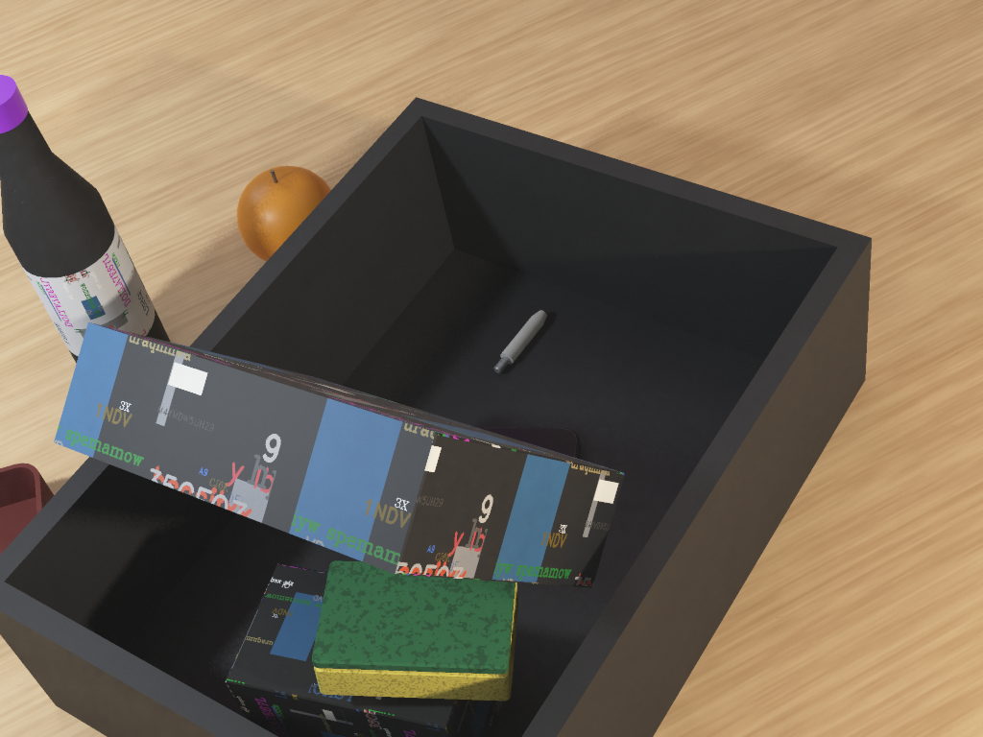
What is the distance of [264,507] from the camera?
640mm

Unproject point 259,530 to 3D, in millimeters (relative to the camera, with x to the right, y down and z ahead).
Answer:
(-136, 95, 907)

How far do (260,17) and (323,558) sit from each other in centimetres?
53.3

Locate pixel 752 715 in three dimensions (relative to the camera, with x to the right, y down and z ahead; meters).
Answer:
(0.133, 0.177, 0.787)

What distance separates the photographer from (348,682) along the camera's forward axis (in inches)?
28.30

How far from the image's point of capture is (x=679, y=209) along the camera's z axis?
34.33 inches

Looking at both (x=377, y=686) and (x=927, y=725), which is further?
(x=927, y=725)

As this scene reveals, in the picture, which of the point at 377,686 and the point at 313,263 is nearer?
the point at 377,686

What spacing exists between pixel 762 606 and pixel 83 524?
0.361 metres

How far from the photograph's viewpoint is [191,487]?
2.171 ft

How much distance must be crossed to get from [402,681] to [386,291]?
32.7 cm

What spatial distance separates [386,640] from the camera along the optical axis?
2.344ft

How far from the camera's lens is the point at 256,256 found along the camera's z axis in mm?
1061

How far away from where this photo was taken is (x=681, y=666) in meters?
0.788

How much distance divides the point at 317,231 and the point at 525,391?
6.36 inches

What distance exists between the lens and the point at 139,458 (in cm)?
68.0

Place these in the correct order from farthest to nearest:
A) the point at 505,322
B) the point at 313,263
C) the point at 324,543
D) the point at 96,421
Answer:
1. the point at 505,322
2. the point at 313,263
3. the point at 96,421
4. the point at 324,543
